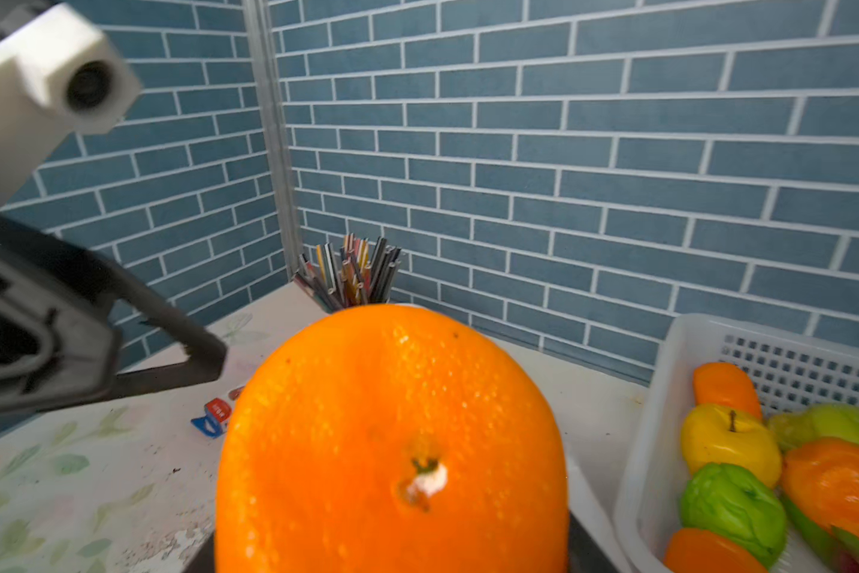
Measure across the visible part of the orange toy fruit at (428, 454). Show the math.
Physical size ≈ 5.8 cm
Opposite edges: (221, 454), (563, 454)
Size in the image = 563 - 221 = 342 px
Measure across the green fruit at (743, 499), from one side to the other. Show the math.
Physical size ≈ 5.5 cm
Opposite edges: (725, 537), (755, 476)
Size in the image = √((755 - 725)² + (537 - 476)²) = 68 px
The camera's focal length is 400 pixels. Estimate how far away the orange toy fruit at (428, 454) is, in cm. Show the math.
Distance = focal length · physical size / size in the image = 400 · 5.8 / 342 = 6.8 cm
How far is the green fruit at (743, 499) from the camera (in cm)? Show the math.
Distance = focal length · physical size / size in the image = 400 · 5.5 / 68 = 32.4 cm
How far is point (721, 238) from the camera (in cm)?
46.5
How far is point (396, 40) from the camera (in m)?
0.626
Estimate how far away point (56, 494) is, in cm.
44.8
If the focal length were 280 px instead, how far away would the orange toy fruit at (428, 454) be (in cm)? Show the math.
Distance = focal length · physical size / size in the image = 280 · 5.8 / 342 = 4.7 cm
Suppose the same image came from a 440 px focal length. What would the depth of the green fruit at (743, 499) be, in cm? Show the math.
Distance = focal length · physical size / size in the image = 440 · 5.5 / 68 = 35.6 cm
